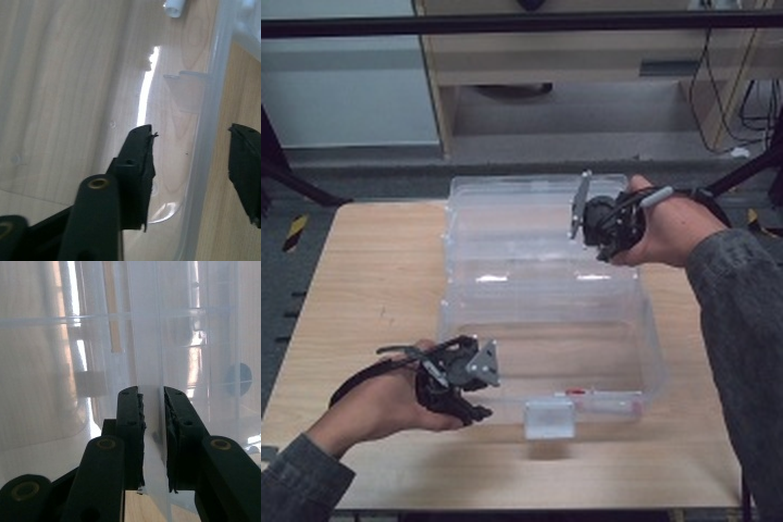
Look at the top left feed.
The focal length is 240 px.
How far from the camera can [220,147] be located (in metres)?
0.17

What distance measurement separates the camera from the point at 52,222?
0.07 meters

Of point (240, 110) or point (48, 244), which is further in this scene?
point (240, 110)

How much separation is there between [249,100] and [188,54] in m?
0.06

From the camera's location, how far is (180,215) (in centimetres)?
17.9

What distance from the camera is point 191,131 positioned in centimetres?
17.9

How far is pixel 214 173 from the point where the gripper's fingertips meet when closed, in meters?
0.08

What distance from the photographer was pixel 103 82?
201 millimetres

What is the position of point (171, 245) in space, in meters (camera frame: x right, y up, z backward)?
(0.032, -0.088, -0.178)

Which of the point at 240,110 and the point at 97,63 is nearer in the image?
the point at 240,110

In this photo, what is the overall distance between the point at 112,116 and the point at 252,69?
117 millimetres

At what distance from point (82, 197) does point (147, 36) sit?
0.523 ft

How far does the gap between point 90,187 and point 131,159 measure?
0.61 inches

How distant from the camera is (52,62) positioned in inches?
8.51

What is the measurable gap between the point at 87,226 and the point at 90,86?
0.16m

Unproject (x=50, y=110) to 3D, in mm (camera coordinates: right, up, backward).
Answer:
(-67, 17, -214)

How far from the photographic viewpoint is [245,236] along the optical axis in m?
0.16

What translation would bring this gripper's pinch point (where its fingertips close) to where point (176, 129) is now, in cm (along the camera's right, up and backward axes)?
(0.9, 0.7, -7.3)

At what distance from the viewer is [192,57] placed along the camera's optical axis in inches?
7.14

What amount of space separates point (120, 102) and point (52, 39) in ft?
0.28

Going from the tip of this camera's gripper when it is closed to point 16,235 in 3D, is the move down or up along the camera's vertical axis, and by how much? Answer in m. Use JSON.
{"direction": "down", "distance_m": 0.017}

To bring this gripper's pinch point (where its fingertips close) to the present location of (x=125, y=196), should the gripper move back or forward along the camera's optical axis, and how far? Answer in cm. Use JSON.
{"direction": "back", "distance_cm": 3.3}

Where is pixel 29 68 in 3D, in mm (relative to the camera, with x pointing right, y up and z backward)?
(-87, 55, -222)

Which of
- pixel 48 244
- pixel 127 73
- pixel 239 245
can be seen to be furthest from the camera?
pixel 127 73

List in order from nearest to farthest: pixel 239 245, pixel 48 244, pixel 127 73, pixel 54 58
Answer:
1. pixel 48 244
2. pixel 239 245
3. pixel 127 73
4. pixel 54 58

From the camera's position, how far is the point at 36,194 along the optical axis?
0.698 feet

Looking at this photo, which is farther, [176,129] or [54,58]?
[54,58]
